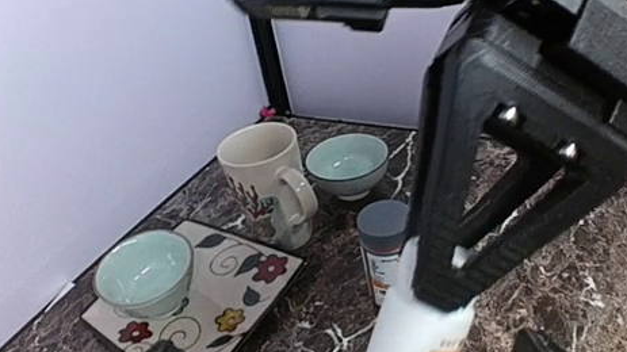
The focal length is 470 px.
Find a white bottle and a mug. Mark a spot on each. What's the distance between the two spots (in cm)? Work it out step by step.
White bottle: pixel (415, 345), depth ≈ 13.7 cm
Mug: pixel (279, 191), depth ≈ 49.4 cm
Difference in the image plane ≈ 9.1 cm
Depth difference = 49.4 − 13.7 = 35.7 cm
Total distance = √(difference in the image plane² + depth difference²) = √(9.1² + 35.7²) = 36.8 cm
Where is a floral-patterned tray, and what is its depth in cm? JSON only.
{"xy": [243, 275], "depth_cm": 50.8}
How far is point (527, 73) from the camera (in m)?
0.12
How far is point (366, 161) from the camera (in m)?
0.64
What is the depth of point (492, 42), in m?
0.12
